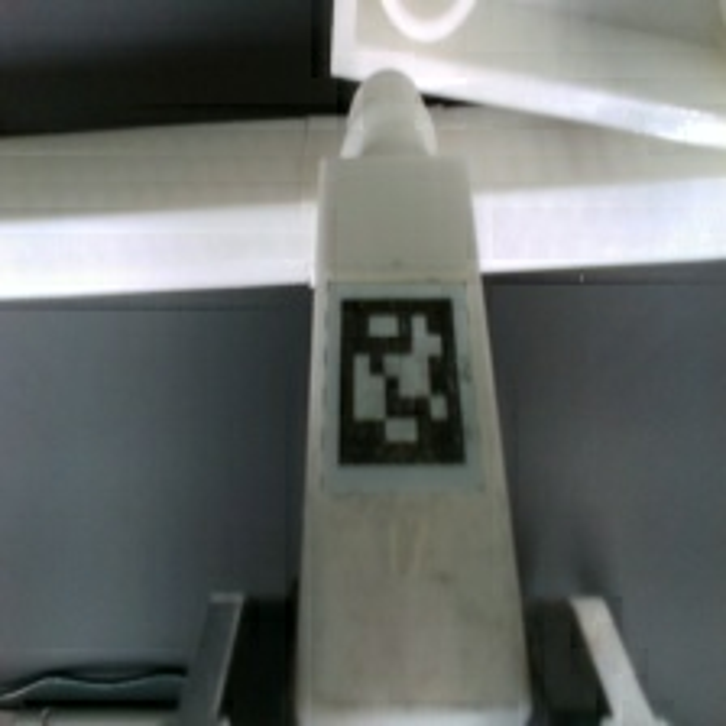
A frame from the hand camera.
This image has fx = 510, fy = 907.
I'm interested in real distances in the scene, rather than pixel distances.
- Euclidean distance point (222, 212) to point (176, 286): 27 mm.
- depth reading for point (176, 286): 189 mm.
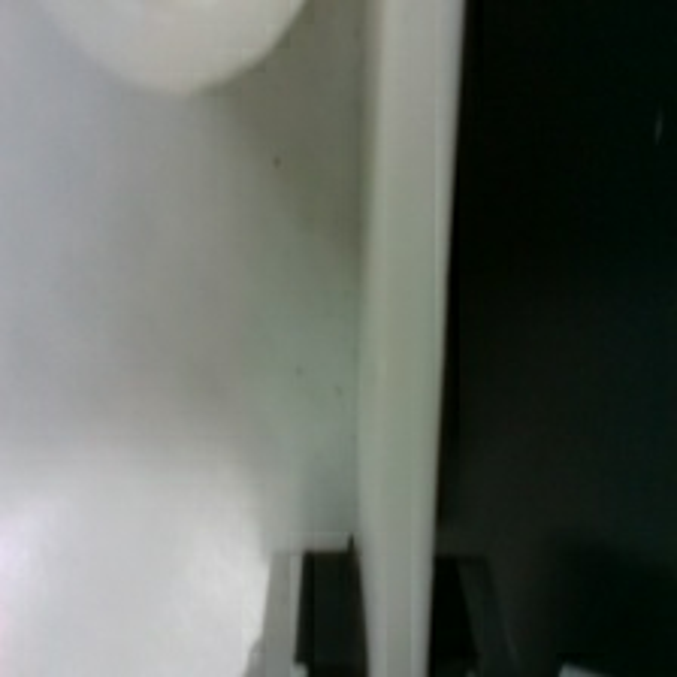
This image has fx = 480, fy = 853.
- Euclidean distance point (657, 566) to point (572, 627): 19 mm.
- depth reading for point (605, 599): 102 mm.
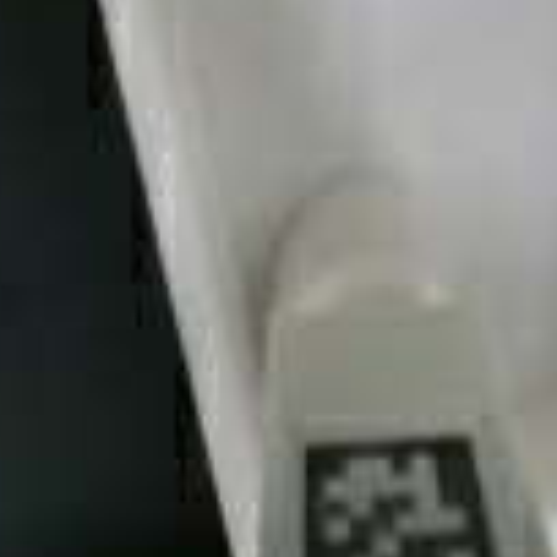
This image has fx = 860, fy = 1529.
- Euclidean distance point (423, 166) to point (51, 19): 66 mm.
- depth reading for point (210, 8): 150 mm.
